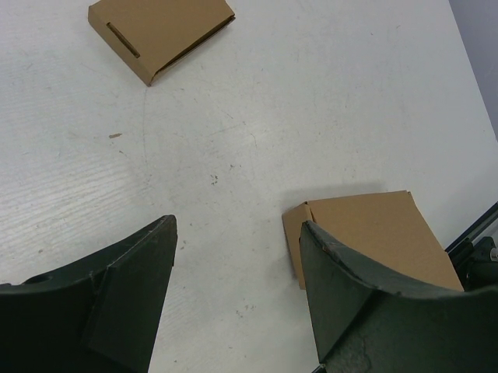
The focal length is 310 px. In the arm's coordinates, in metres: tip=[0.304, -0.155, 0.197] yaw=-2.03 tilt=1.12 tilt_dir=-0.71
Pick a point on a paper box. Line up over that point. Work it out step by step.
Paper box: pixel (373, 233)
Going straight down, the gripper lands at: (161, 232)
Error right in the picture ≈ 0.234 m
Error up in the picture ≈ 0.003 m
Picture right, in the arm's axes = (cos(yaw), sin(yaw)) = (cos(-2.03), sin(-2.03)) = (-0.443, -0.896)
Picture up, in the arm's axes = (-sin(yaw), cos(yaw)) = (0.896, -0.443)
Move = error right * picture right + error up * picture up = 0.234 * (-0.443, -0.896) + 0.003 * (0.896, -0.443) = (-0.101, -0.211) m
Goal = tip + move = (0.304, -0.155) + (-0.101, -0.211) = (0.203, -0.366) m
Distance to move = sqrt((-0.101)^2 + (-0.211)^2) = 0.234 m
Lined up to begin with (within 0.02 m)? 0.234 >= 0.02, so no
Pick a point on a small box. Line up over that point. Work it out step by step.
Small box: pixel (159, 31)
Going straight down, the gripper lands at: (161, 232)
Error right in the picture ≈ -0.021 m
Error up in the picture ≈ 0.200 m
Picture right, in the arm's axes = (cos(yaw), sin(yaw)) = (cos(-2.03), sin(-2.03)) = (-0.443, -0.896)
Picture up, in the arm's axes = (-sin(yaw), cos(yaw)) = (0.896, -0.443)
Move = error right * picture right + error up * picture up = -0.021 * (-0.443, -0.896) + 0.200 * (0.896, -0.443) = (0.189, -0.070) m
Goal = tip + move = (0.304, -0.155) + (0.189, -0.070) = (0.493, -0.225) m
Distance to move = sqrt(0.189^2 + (-0.070)^2) = 0.202 m
Lined up to begin with (within 0.02 m)? 0.202 >= 0.02, so no
